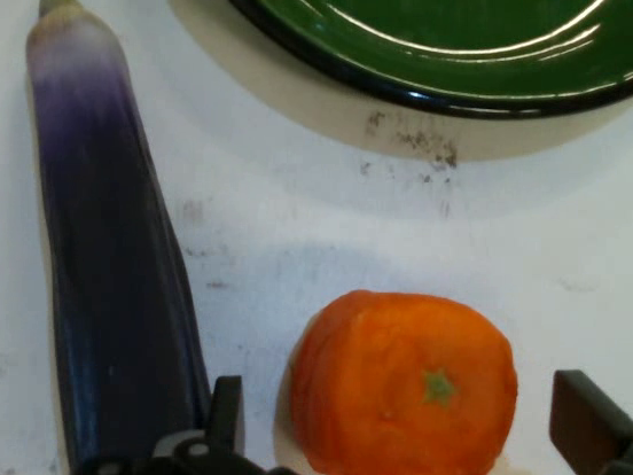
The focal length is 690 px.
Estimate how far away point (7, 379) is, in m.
0.218
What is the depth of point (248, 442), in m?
0.221
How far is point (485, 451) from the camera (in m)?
0.179
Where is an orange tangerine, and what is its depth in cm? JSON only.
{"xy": [404, 395], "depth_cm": 17.8}
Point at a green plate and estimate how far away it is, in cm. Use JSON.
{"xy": [451, 55], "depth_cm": 24.6}
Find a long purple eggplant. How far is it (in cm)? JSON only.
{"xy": [111, 297], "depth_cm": 18.2}
